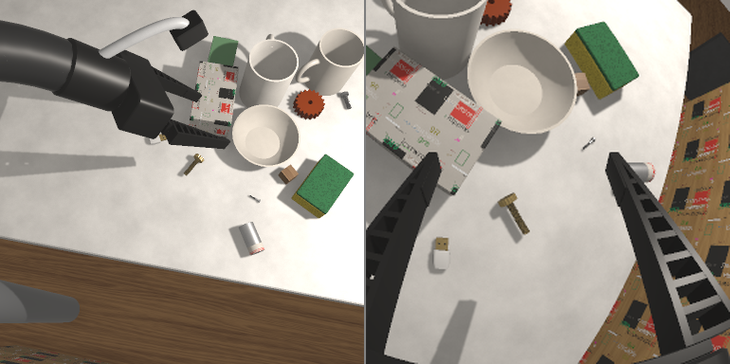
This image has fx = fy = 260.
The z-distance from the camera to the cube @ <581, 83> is 284 millimetres.
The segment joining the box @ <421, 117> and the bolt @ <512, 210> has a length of 123 millimetres.
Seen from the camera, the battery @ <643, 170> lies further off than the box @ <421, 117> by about 136 millimetres.
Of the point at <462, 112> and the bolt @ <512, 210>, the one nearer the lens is the point at <462, 112>.
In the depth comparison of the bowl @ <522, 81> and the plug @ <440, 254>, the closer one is the plug.
